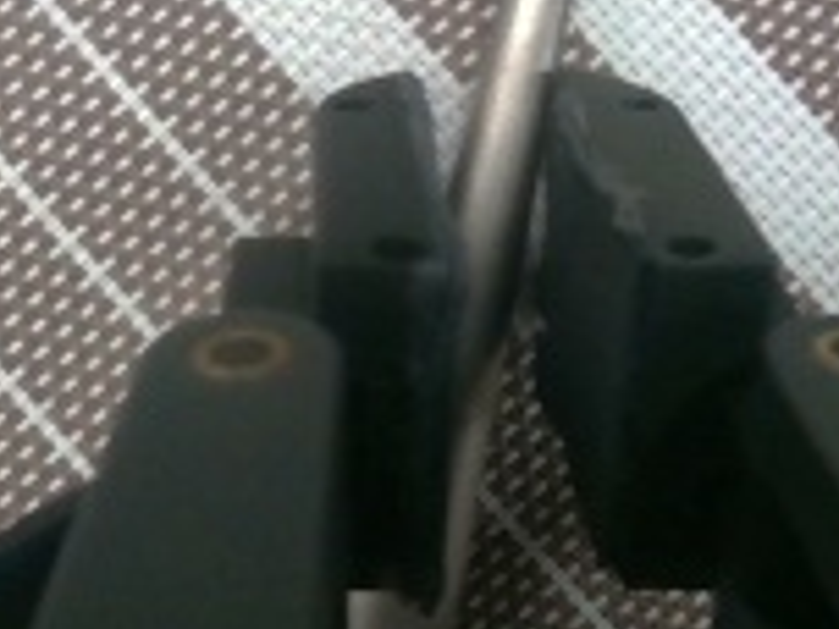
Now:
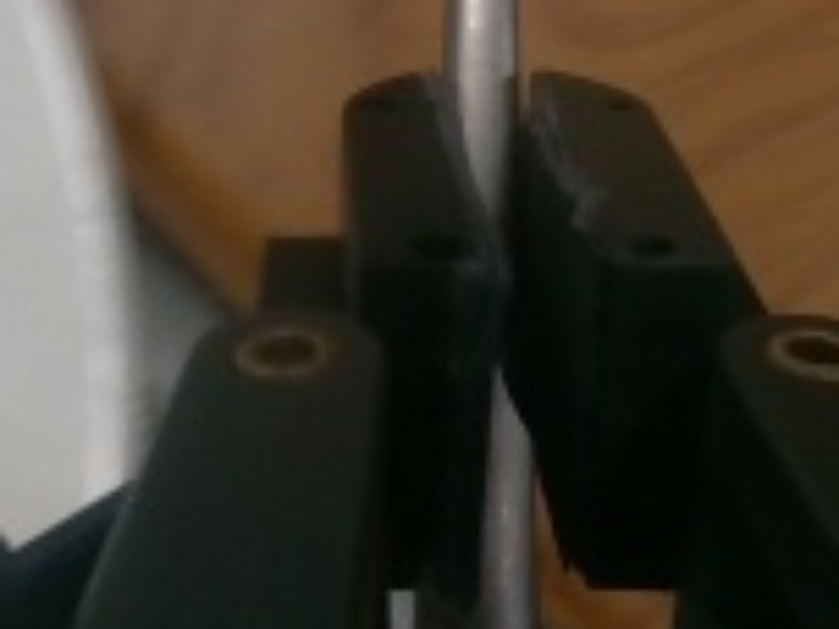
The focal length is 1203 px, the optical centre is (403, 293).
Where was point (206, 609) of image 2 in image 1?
on the gripper
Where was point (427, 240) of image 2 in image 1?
on the gripper
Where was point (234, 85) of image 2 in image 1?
out of view
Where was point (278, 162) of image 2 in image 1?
out of view
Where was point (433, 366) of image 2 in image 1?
on the gripper
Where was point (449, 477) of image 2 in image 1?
on the gripper
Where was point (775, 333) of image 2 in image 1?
on the gripper
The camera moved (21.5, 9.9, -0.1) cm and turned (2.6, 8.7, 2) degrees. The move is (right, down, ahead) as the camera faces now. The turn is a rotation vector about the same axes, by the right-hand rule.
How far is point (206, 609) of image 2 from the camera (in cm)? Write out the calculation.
Match in image 1: it moves with the camera, so can't triangulate
Estimated depth ≈ 5.9 cm
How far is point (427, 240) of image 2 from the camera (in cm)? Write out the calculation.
Match in image 1: it moves with the camera, so can't triangulate
Estimated depth ≈ 8.7 cm
